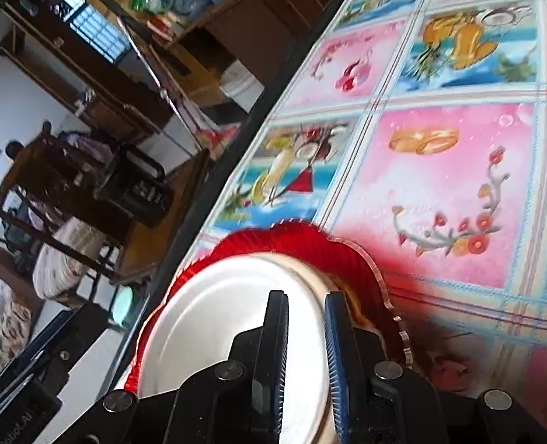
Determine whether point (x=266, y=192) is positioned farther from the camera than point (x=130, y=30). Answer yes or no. no
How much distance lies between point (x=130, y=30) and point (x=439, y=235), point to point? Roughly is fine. 2162 millimetres
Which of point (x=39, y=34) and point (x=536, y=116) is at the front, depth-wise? point (x=536, y=116)
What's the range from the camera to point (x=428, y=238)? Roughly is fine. 191 millimetres
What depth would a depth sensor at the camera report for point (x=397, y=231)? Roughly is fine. 208 millimetres
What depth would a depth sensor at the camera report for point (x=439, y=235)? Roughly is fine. 187 millimetres
